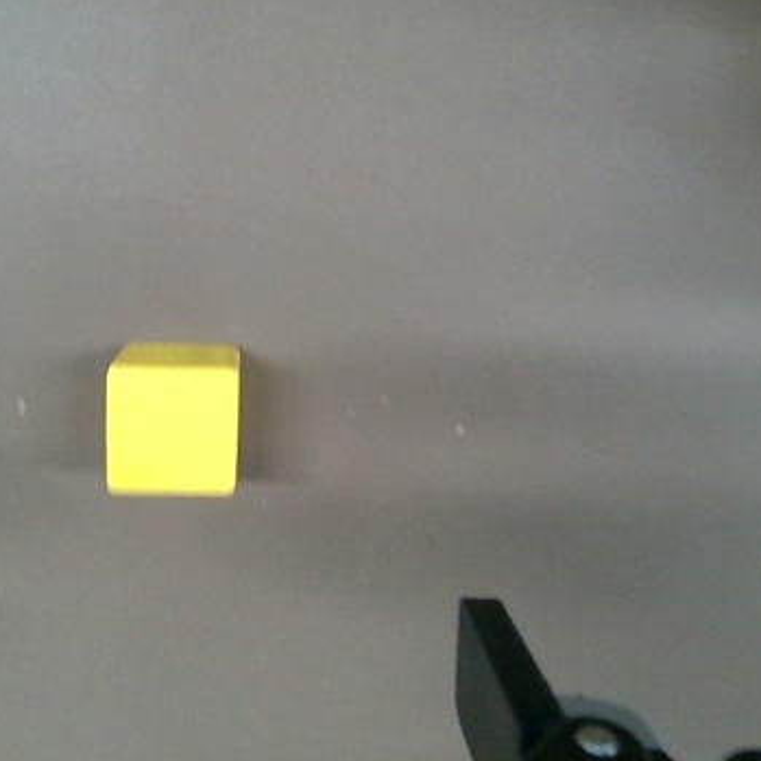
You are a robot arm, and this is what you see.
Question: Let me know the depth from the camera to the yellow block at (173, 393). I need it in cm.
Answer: Estimated at 31.6 centimeters.

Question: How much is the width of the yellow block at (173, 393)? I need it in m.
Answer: The yellow block at (173, 393): about 0.048 meters.

